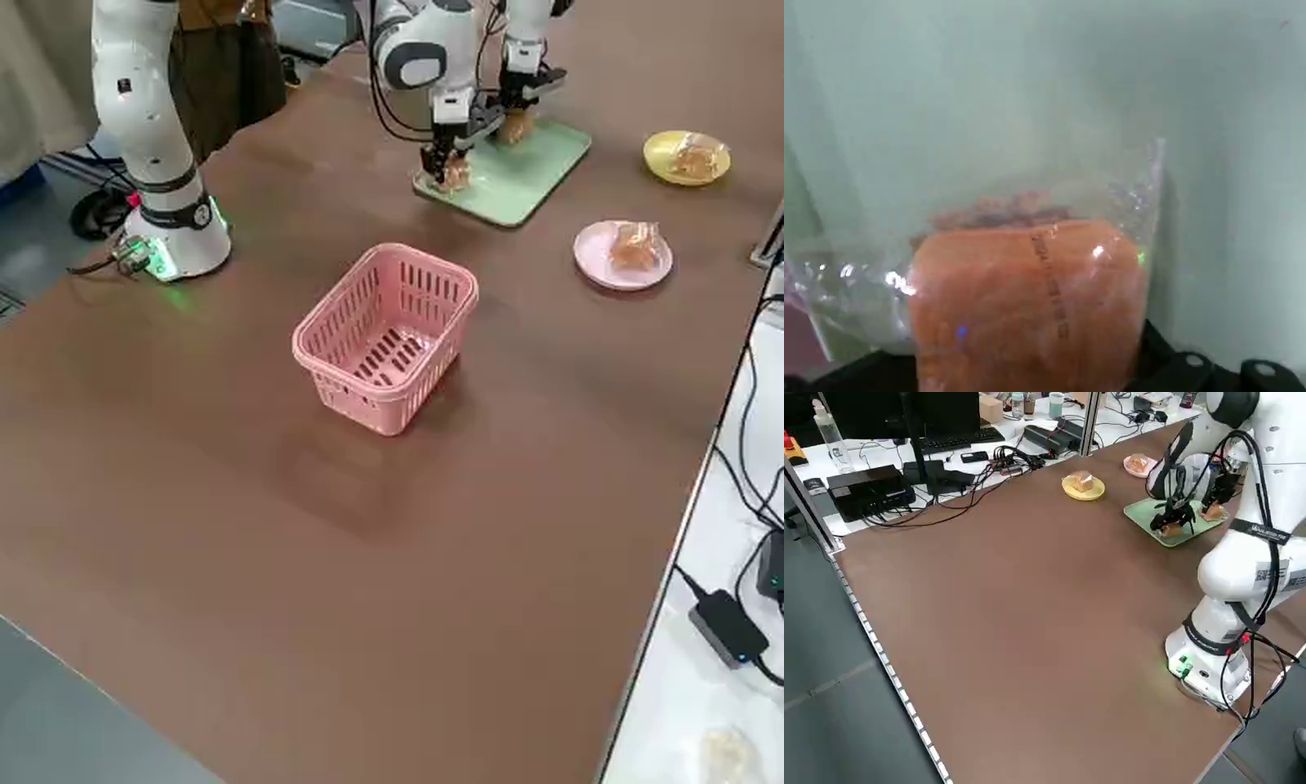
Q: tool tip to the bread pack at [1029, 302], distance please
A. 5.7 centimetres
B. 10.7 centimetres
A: A.
